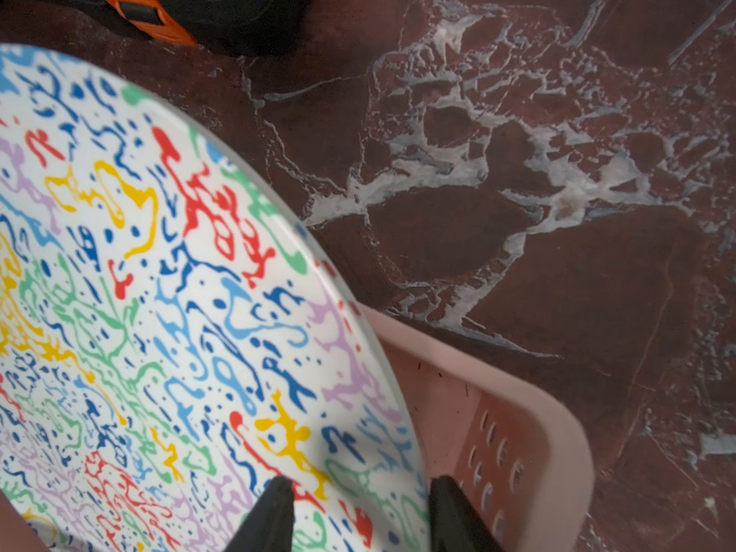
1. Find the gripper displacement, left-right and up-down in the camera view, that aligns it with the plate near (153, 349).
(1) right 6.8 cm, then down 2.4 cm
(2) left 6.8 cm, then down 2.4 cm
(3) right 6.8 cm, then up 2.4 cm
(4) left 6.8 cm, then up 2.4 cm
4
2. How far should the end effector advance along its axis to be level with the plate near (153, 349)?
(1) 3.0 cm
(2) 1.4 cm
1
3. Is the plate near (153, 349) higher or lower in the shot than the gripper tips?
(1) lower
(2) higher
2
